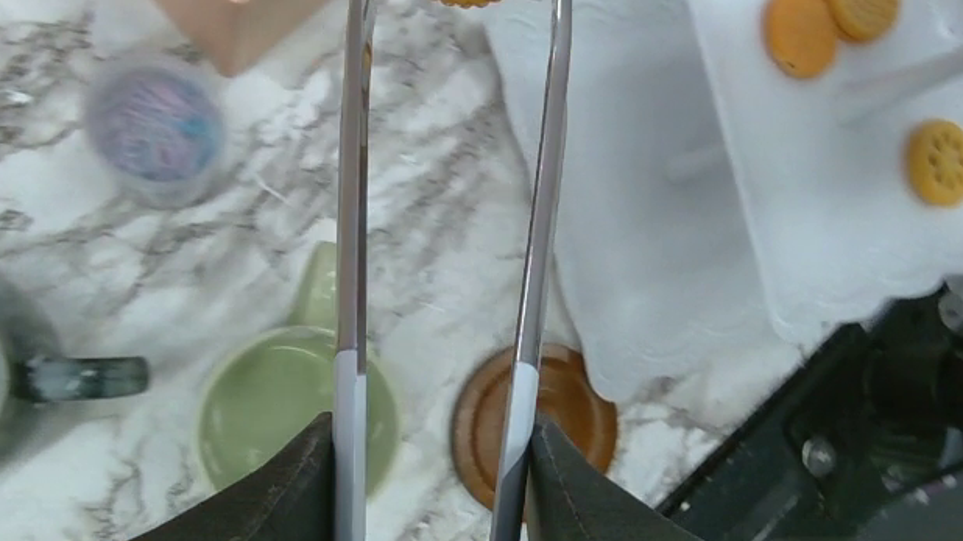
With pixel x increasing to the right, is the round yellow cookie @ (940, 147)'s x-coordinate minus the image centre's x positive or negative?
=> positive
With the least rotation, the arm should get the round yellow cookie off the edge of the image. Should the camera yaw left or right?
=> left
